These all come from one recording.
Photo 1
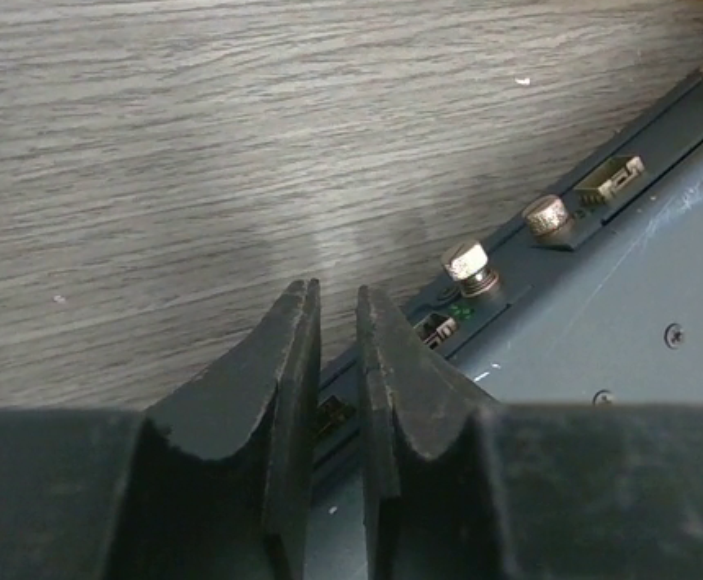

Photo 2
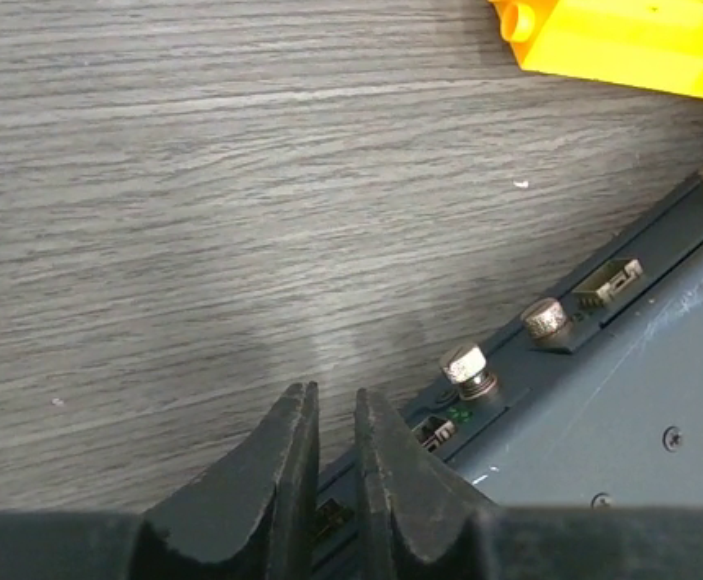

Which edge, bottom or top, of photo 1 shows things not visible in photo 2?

Bottom

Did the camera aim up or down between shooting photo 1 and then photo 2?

Up

